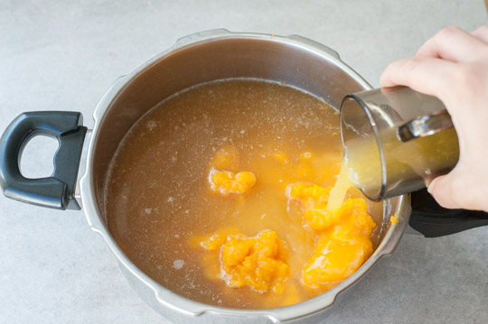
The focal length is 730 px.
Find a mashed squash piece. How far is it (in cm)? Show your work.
Location: (333, 235)
Endpoints: (322, 187), (344, 278)
Apparent size = sqrt((344 - 322)^2 + (278 - 187)^2) = 94 px
True size ≈ 6.8 cm
Distance from the camera = focal length * true size / apparent size = 730 * 6.8 / 94 = 52.8 cm
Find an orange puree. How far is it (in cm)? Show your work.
Location: (251, 260)
Endpoints: (201, 243), (288, 273)
Apparent size = sqrt((288 - 201)^2 + (273 - 243)^2) = 92 px
True size ≈ 6.6 cm
Distance from the camera = focal length * true size / apparent size = 730 * 6.6 / 92 = 52.4 cm
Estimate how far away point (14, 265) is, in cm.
57.4
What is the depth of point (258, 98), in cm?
61.5
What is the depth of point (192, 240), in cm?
54.0
